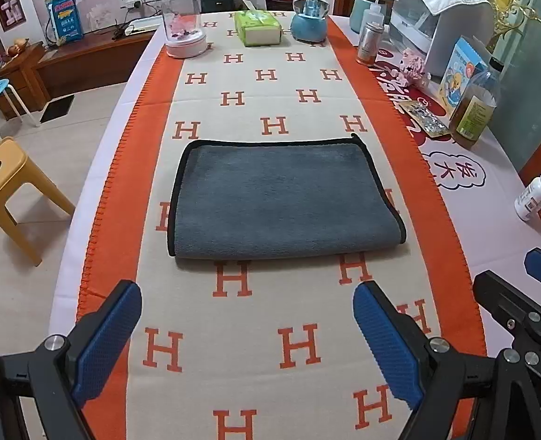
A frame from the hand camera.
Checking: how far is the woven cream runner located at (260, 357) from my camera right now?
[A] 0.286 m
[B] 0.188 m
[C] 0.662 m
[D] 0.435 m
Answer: [A] 0.286 m
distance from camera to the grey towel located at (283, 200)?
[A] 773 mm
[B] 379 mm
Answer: [B] 379 mm
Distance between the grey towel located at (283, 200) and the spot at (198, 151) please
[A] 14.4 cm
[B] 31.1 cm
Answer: [A] 14.4 cm
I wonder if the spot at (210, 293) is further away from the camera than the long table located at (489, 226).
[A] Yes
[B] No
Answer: [B] No
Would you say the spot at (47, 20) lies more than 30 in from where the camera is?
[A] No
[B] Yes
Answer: [B] Yes
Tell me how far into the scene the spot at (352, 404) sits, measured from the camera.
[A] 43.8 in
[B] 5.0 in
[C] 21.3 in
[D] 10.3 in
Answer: [D] 10.3 in
